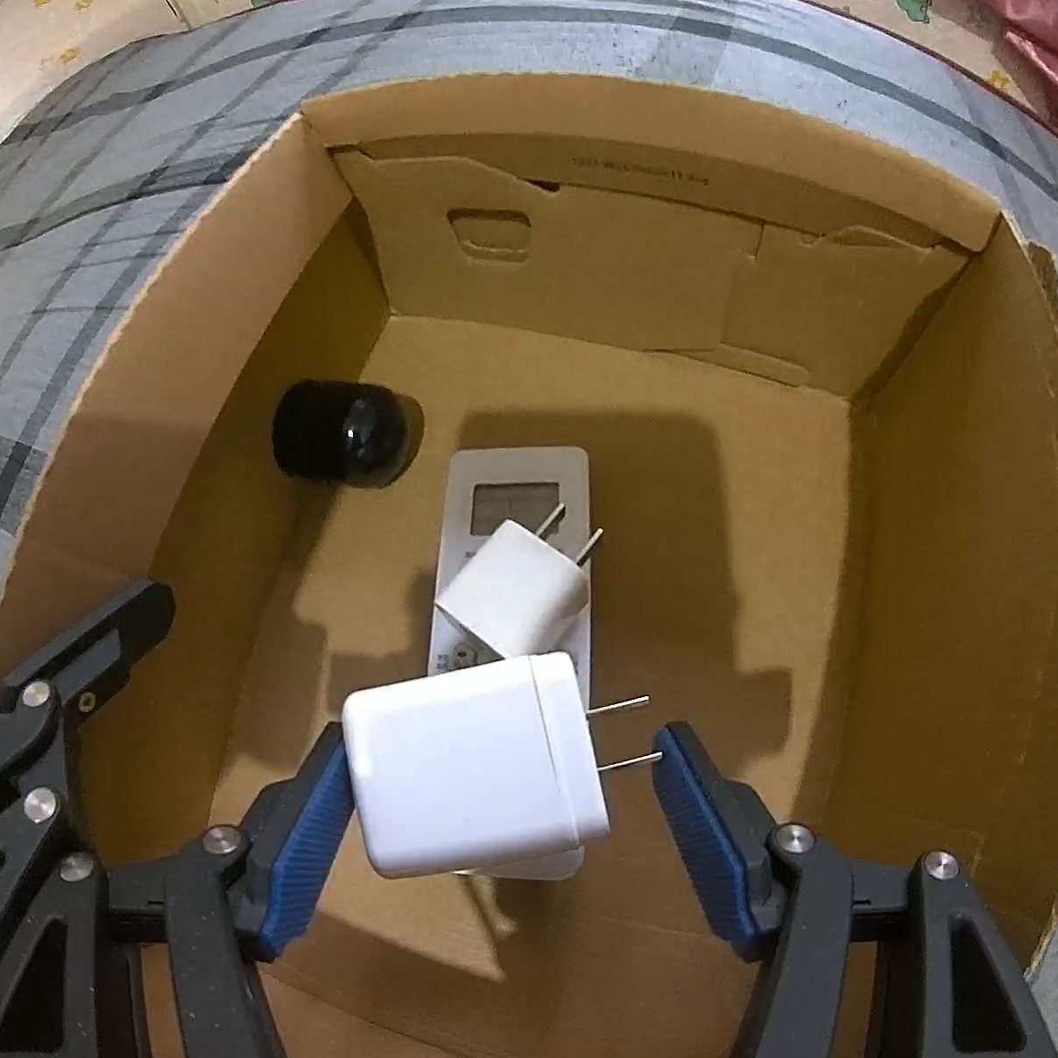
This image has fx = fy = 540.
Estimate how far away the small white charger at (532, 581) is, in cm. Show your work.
Physical span ≈ 2.9 cm
Opposite edges: (486, 542), (575, 618)
Apparent span = √((575 - 486)² + (618 - 542)²) = 117 px
Depth = focal length · physical span / apparent span = 540 · 2.9 / 117 = 13.4 cm
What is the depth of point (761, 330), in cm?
16.4
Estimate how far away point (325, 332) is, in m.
0.175
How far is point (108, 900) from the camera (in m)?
0.058
